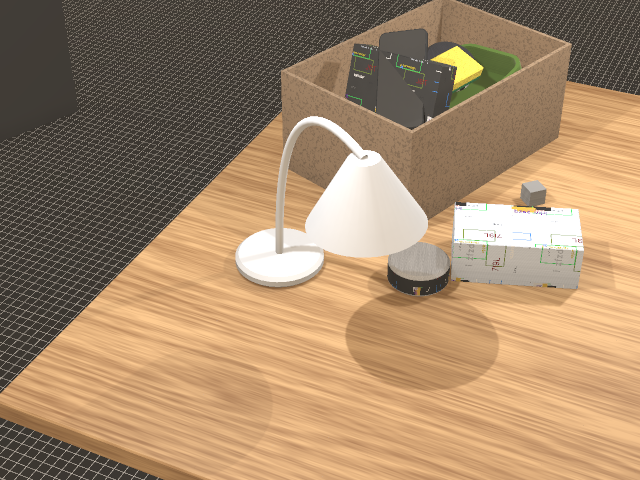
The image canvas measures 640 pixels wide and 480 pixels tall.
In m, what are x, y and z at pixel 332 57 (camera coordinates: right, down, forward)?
(0.019, -0.284, 1.730)

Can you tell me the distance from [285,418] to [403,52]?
61.2cm

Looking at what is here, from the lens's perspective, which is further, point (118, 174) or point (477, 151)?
point (118, 174)

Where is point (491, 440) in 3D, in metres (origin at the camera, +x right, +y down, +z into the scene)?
(0.199, 0.233, 1.289)

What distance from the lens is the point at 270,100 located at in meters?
3.431

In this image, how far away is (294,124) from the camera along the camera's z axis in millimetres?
1698

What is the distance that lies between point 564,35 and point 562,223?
241.6 centimetres

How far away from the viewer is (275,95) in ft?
11.340

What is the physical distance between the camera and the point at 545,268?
149.8cm

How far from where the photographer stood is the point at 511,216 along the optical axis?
1537 millimetres

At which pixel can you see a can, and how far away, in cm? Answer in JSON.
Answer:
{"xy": [419, 270], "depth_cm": 149.1}

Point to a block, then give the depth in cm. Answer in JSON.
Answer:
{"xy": [533, 193], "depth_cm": 165.8}

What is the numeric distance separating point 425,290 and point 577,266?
0.206 metres

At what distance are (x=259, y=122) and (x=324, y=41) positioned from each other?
1.885 ft

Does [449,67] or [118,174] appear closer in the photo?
[449,67]

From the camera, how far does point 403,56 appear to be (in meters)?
1.631

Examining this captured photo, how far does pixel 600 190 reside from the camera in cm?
170.8

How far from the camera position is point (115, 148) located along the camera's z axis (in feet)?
10.520

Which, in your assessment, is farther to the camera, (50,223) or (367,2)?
(367,2)
